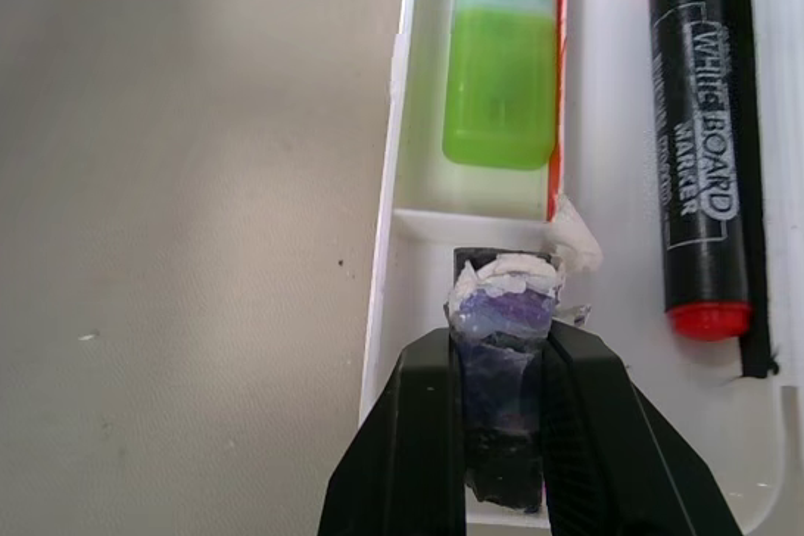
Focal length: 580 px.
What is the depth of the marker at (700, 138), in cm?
13.0
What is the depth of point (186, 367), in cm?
13.2
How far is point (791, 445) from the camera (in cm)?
12.4
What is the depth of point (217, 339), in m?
0.134
